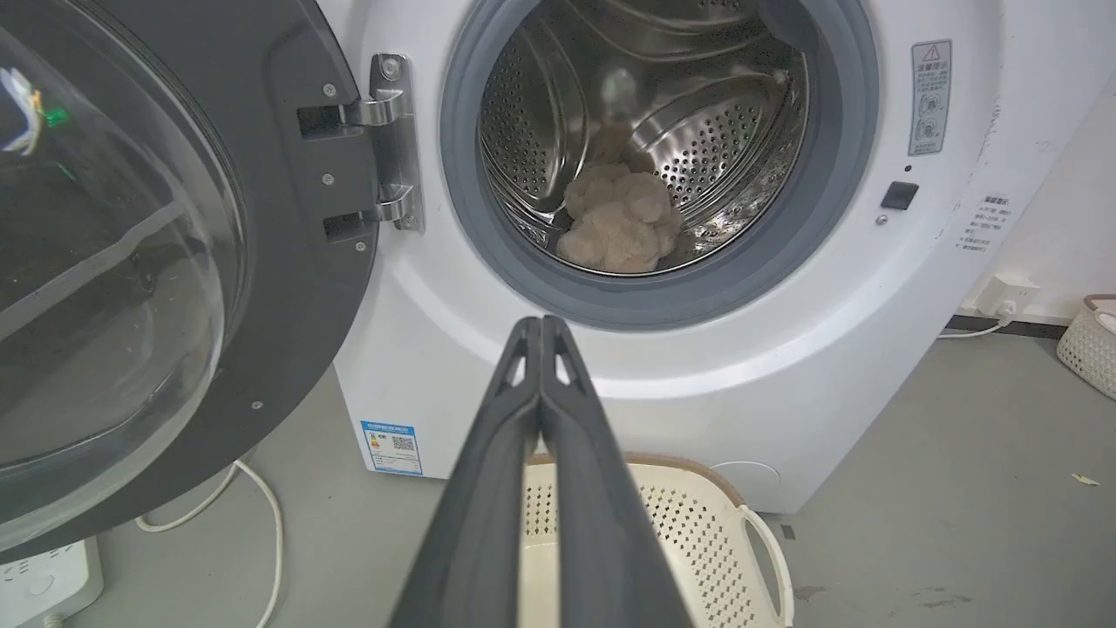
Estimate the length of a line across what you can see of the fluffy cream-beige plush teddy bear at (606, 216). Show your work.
Physical size ≈ 18.3 cm
Endpoints: (567, 208), (678, 231)
Apparent size = √((678 - 567)² + (231 - 208)²) = 113 px
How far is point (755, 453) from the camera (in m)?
0.504
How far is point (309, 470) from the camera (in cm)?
62.4
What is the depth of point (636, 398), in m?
0.463
